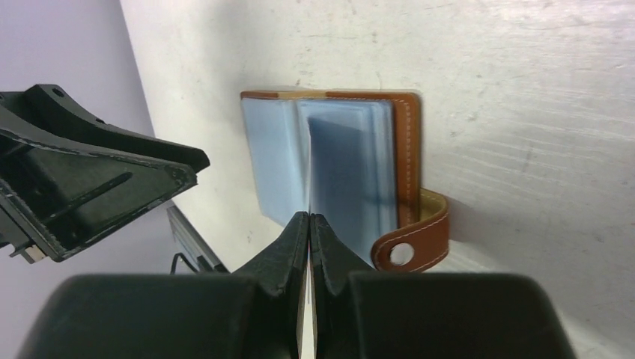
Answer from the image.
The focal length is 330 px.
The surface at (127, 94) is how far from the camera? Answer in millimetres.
601 mm.
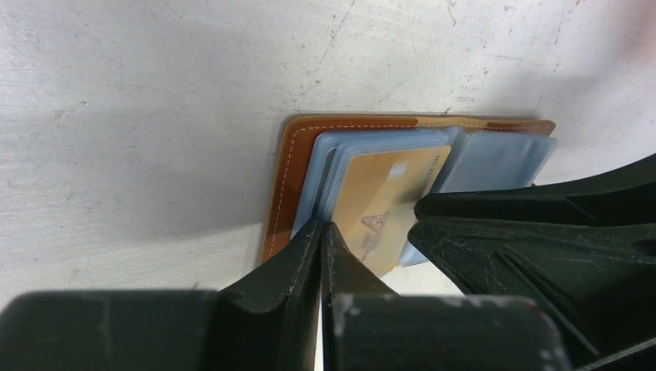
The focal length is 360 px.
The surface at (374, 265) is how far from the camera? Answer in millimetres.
190 mm.
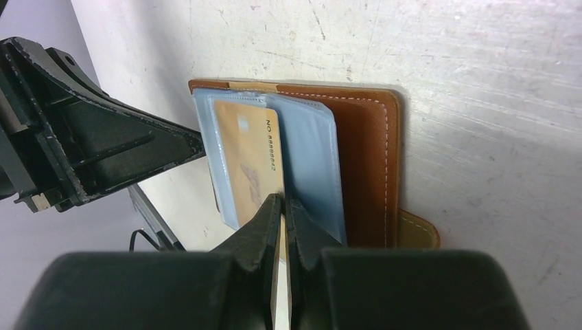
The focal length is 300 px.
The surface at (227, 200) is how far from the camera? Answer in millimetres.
201 mm.
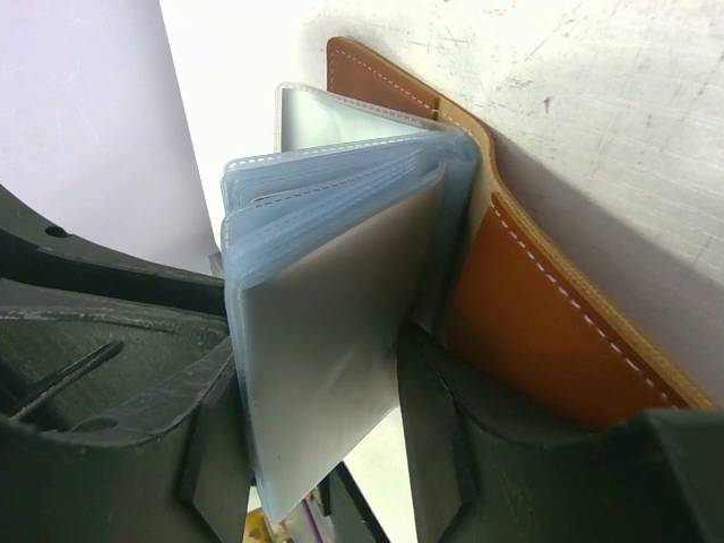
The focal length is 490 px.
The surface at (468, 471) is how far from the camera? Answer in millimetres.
74 mm.
